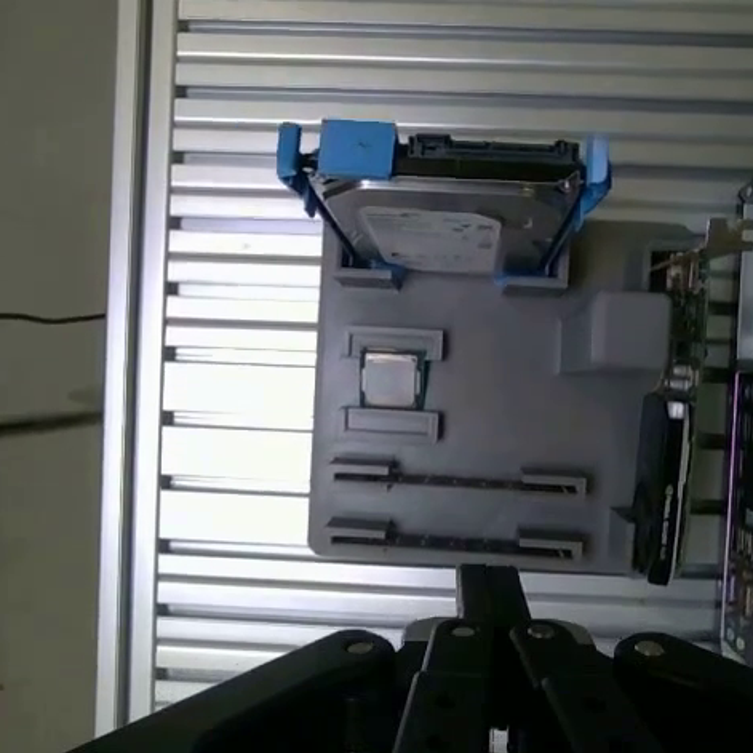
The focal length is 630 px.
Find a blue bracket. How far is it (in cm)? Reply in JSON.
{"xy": [355, 147], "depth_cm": 22.0}
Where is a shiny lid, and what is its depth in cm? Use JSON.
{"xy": [392, 379], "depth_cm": 36.5}
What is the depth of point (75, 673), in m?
1.203
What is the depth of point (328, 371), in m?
0.373
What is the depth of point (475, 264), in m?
0.335
